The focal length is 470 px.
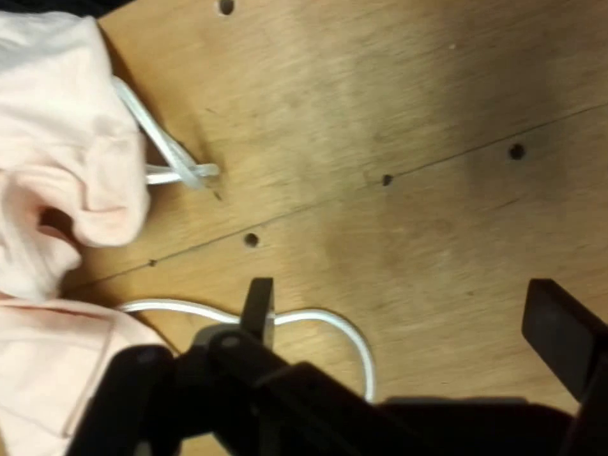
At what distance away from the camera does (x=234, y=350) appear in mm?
111

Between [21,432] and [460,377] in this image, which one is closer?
[460,377]

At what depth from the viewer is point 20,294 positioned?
0.826ft

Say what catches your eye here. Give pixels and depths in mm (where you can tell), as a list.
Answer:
- peach garment [30, 157]: 269 mm
- thin white cord [358, 345]

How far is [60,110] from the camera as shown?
26.8 cm

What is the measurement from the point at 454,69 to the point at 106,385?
220 mm

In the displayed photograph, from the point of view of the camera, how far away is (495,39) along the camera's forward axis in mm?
236

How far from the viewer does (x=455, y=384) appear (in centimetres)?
28.6

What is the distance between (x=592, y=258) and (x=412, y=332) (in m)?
0.11

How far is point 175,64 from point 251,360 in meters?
0.21

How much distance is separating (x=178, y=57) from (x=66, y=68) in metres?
0.06

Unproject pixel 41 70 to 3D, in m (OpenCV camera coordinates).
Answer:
(-0.148, -0.089, 0.268)

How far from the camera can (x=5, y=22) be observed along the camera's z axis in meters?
0.29

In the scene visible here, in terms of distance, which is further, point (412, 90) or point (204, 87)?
point (204, 87)

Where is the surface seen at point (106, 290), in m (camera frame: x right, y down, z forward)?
(-0.133, 0.042, 0.318)

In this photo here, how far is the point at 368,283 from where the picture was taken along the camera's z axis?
0.922 feet

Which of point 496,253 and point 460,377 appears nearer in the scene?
point 496,253

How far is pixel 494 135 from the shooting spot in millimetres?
247
